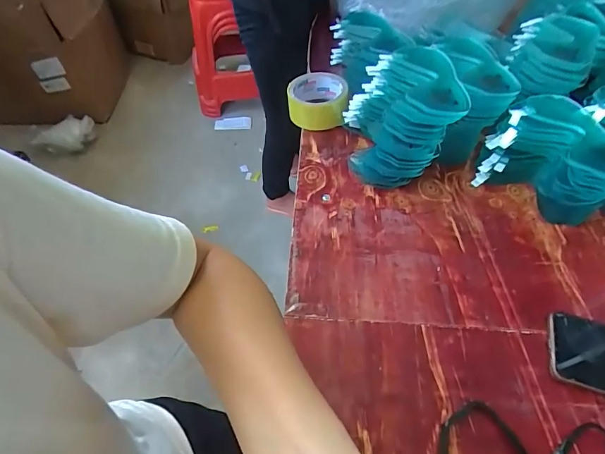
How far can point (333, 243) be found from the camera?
0.473 meters

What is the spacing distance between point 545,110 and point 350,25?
0.335 m

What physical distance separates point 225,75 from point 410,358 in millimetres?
1493

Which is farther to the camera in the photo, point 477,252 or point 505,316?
point 477,252

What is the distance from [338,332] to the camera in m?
0.405

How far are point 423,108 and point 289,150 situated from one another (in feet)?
2.367

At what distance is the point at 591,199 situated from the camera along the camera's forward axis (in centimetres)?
44.9

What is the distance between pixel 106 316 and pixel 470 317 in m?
0.348

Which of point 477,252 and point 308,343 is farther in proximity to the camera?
point 477,252

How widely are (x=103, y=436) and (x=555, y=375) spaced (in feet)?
1.290

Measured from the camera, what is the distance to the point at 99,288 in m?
0.237

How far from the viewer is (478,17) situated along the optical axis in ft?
2.498

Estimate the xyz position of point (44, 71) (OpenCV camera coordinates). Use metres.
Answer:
(-0.968, -0.583, 1.470)

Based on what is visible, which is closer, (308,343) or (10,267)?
(10,267)

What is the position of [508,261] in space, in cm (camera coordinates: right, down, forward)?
(24.1, 4.1, 46.1)

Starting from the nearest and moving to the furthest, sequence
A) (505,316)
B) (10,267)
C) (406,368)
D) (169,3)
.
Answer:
(10,267) → (406,368) → (505,316) → (169,3)

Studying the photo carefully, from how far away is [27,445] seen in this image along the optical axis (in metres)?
0.193

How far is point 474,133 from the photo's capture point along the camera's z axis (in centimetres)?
53.6

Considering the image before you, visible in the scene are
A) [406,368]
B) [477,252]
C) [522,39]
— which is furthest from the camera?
[522,39]

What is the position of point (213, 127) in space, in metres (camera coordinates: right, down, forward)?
(-0.379, -0.421, 1.666)

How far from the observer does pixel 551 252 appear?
471 mm

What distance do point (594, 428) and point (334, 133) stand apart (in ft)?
1.513

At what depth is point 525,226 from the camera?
0.495 metres
